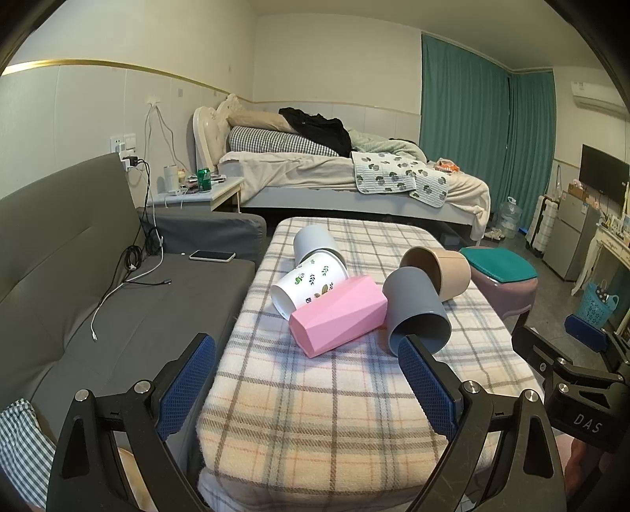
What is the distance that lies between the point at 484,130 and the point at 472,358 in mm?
3706

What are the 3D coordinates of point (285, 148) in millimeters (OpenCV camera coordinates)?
(-139, -823, 1496)

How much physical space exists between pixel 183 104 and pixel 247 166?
0.616m

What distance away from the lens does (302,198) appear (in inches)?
58.29

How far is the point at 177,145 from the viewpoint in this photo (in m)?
1.161

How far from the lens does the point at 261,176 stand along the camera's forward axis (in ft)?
4.723

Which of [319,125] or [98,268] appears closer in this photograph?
[98,268]

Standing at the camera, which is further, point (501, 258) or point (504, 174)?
point (504, 174)

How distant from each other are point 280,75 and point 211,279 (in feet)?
9.259

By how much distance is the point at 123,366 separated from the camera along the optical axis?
40.1 centimetres

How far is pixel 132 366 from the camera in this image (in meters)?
0.408

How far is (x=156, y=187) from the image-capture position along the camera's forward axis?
105.4 cm

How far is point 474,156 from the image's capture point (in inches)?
98.86

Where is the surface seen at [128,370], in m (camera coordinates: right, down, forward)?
(-0.393, 0.221, 0.397)

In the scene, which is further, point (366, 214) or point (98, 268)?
point (366, 214)

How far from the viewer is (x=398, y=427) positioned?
0.173 metres

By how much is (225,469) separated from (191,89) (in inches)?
70.85
